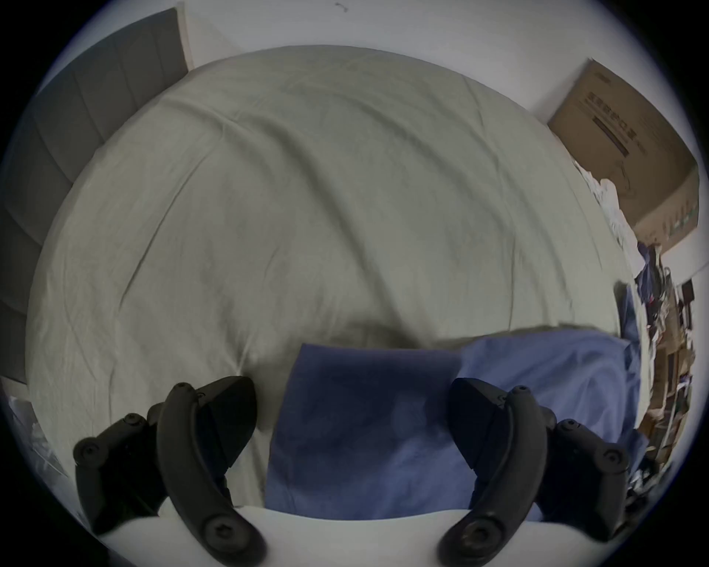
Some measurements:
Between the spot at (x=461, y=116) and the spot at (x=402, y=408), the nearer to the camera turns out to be the spot at (x=402, y=408).
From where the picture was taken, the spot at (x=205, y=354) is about 8.3 cm away.
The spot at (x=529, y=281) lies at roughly 11.8 cm from the camera.
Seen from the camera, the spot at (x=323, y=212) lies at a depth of 11.5 cm.
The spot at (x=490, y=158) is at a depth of 16.7 cm.
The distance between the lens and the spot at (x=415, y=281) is 10.7 cm.
